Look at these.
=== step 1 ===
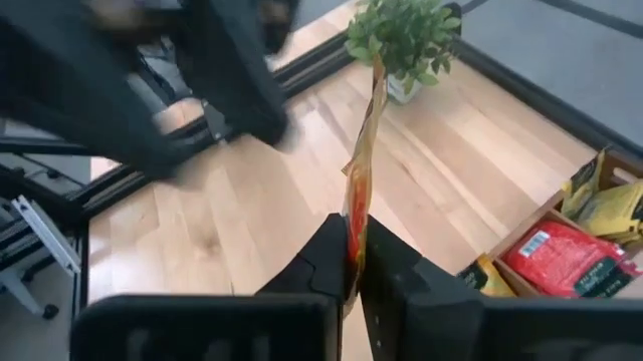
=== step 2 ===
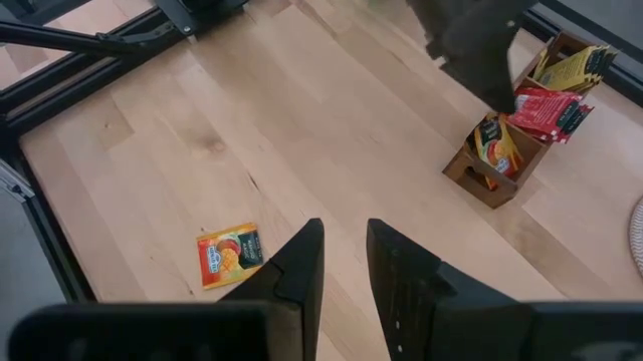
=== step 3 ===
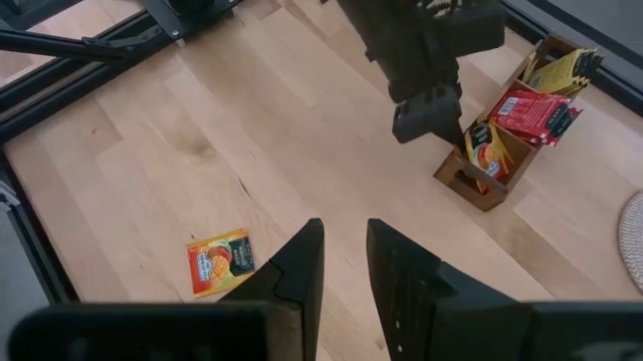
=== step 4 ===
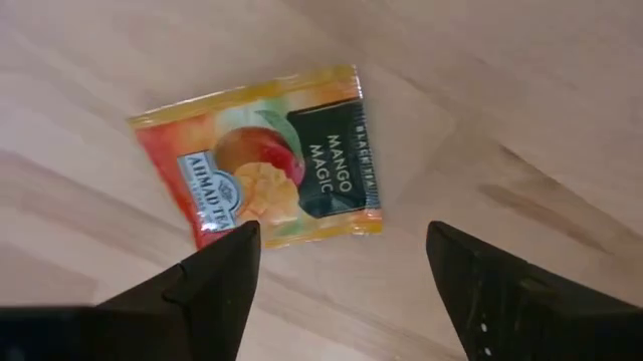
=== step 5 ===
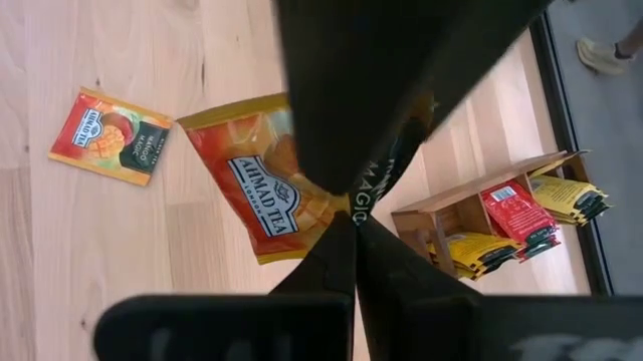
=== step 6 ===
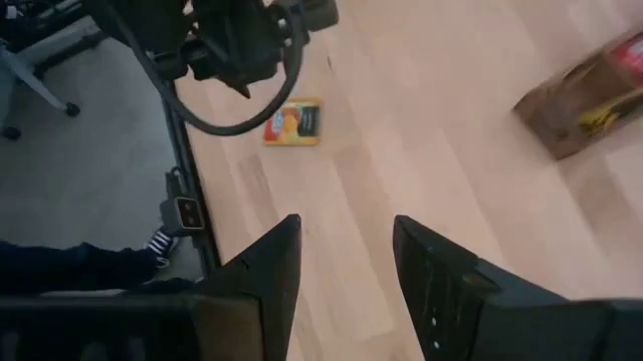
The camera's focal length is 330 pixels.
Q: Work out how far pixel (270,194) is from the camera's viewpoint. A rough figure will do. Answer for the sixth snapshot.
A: The distance between the camera and pixel (270,194) comes out to 0.44 m.
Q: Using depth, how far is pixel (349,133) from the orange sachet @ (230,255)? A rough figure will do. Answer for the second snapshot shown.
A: Between pixel (349,133) and the orange sachet @ (230,255), the distance is 0.23 m.
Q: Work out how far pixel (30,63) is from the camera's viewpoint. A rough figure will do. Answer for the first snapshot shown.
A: Pixel (30,63) appears at a camera distance of 0.09 m.
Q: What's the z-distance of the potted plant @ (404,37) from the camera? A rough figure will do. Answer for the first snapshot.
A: The scene depth at the potted plant @ (404,37) is 0.43 m.
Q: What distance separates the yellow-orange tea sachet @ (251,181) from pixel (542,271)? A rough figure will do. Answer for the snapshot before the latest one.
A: The Euclidean distance from the yellow-orange tea sachet @ (251,181) to pixel (542,271) measures 0.46 m.
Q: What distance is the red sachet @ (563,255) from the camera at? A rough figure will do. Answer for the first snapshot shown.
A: The red sachet @ (563,255) lies at roughly 0.29 m from the camera.
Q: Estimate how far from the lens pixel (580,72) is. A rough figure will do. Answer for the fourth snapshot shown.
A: The camera is separated from pixel (580,72) by 0.10 m.
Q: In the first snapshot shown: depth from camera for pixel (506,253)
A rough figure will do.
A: The photo places pixel (506,253) at a depth of 0.33 m.
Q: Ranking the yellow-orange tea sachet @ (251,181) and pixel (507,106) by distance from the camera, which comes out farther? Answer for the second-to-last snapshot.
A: Of the yellow-orange tea sachet @ (251,181) and pixel (507,106), the more remote from the camera is pixel (507,106).
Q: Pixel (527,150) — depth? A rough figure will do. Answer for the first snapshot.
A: From where the picture was taken, pixel (527,150) is about 0.41 m away.
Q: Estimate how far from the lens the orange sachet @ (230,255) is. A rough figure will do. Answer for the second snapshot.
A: The orange sachet @ (230,255) sits 0.40 m from the camera.
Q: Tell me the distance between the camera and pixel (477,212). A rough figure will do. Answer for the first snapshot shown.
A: The depth of pixel (477,212) is 0.39 m.
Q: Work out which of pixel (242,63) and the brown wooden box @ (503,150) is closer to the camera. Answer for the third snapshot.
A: Between the brown wooden box @ (503,150) and pixel (242,63), the nearer to the camera turns out to be the brown wooden box @ (503,150).
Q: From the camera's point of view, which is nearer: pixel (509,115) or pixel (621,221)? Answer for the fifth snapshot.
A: Of pixel (509,115) and pixel (621,221), the camera is closer to pixel (509,115).
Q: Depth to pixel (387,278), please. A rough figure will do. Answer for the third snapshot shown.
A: Along the camera's viewing axis, pixel (387,278) is 0.09 m out.
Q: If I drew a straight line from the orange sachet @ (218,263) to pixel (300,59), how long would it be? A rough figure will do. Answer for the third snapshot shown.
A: A string stretched from the orange sachet @ (218,263) to pixel (300,59) would measure 0.32 m.
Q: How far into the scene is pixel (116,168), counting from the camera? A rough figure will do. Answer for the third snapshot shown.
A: From the lens, pixel (116,168) is about 0.45 m away.
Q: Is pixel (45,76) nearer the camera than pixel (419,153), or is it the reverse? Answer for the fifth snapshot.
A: Between pixel (45,76) and pixel (419,153), the one that comes first in depth is pixel (45,76).
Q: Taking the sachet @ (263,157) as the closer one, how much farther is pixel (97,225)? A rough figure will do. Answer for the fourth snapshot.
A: Subtracting the depth of the sachet @ (263,157) from that of pixel (97,225) gives 0.02 m.
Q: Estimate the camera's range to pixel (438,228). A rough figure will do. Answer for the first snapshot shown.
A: Looking through the camera, pixel (438,228) is about 0.40 m away.
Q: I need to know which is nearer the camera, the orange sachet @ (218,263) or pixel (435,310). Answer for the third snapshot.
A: Between the orange sachet @ (218,263) and pixel (435,310), the one more in the foreground is pixel (435,310).
